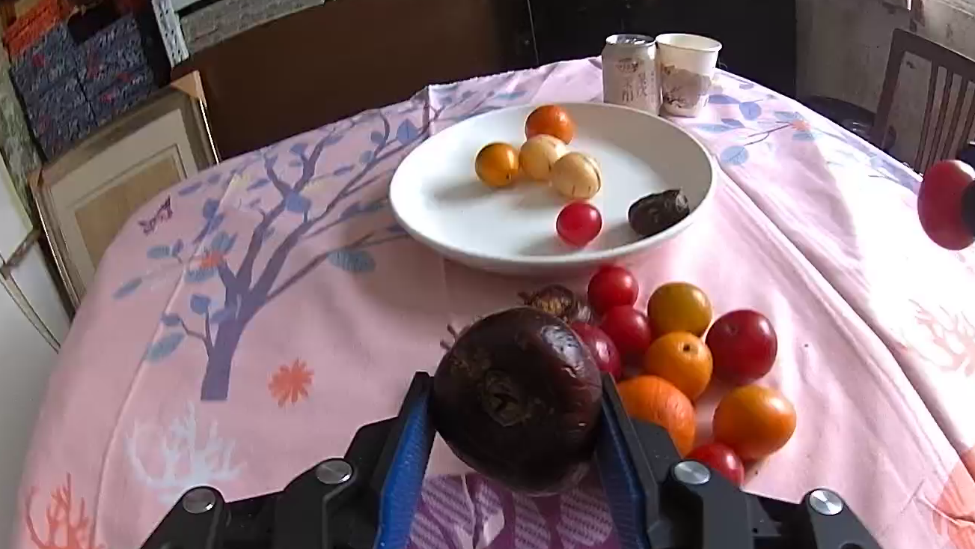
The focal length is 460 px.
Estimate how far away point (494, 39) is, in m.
1.096
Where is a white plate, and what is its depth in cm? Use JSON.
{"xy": [499, 230], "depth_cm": 34.0}
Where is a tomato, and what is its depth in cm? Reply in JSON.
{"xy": [740, 338], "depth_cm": 20.8}
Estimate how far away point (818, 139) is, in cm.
38.5
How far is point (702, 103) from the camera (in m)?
0.463
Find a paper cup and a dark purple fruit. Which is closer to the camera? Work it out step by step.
Paper cup: at (686, 61), depth ≈ 42.6 cm
Dark purple fruit: at (515, 395), depth ≈ 10.2 cm
Comparison: 10.2 < 42.6
Answer: dark purple fruit
